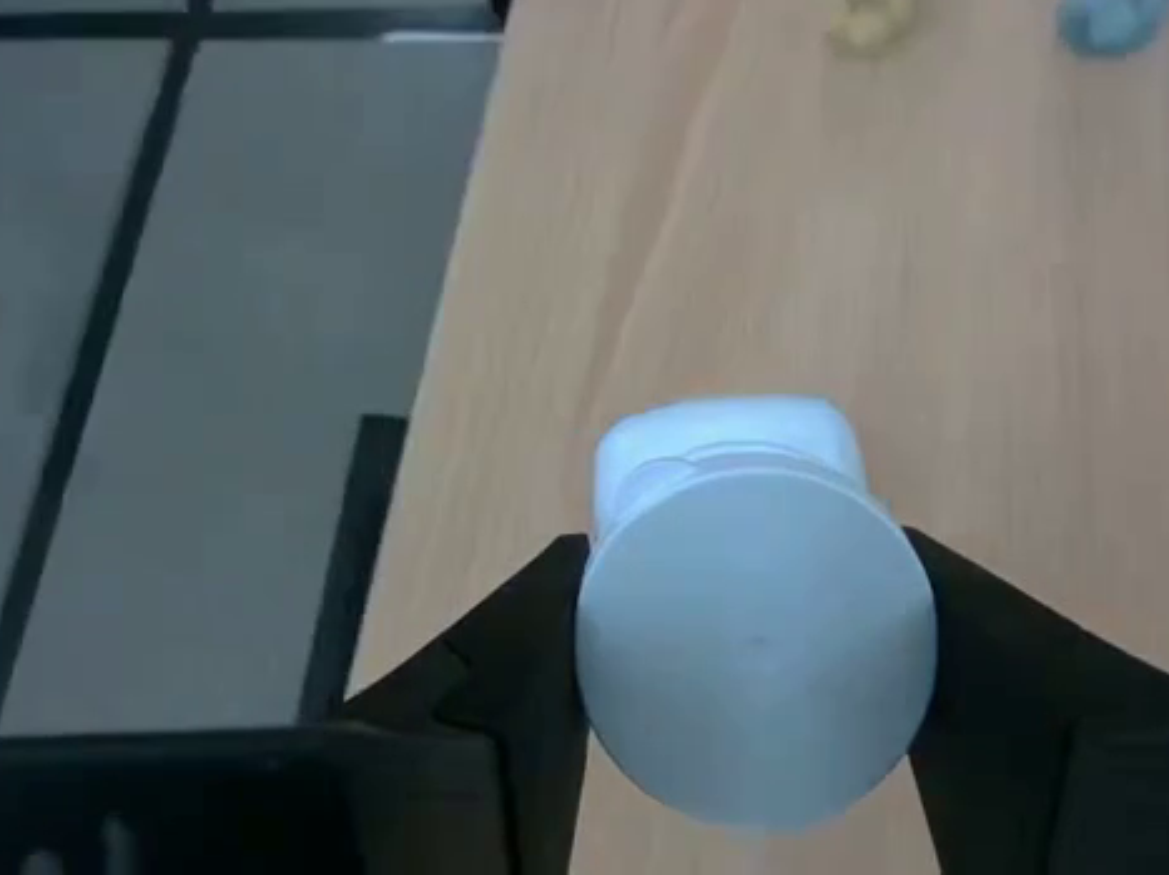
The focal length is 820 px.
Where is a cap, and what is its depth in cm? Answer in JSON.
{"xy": [595, 630], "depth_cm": 8.4}
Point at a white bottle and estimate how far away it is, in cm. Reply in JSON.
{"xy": [756, 630], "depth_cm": 8.3}
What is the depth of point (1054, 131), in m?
0.190
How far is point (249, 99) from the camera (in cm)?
155.7
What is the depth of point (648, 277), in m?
0.210
